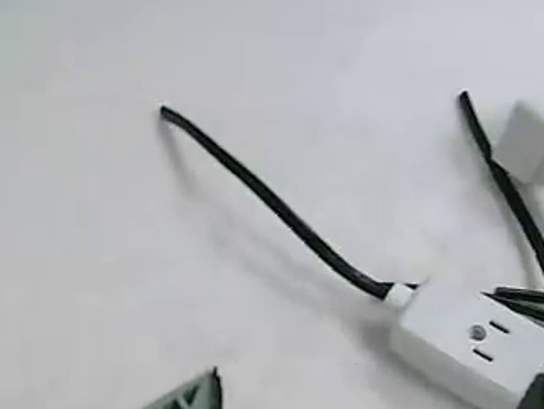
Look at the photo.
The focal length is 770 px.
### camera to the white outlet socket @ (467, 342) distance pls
22.9 cm

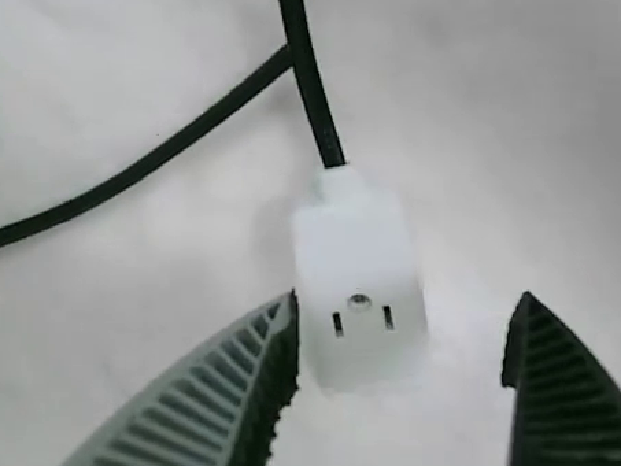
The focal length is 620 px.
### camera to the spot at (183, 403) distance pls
10.0 cm

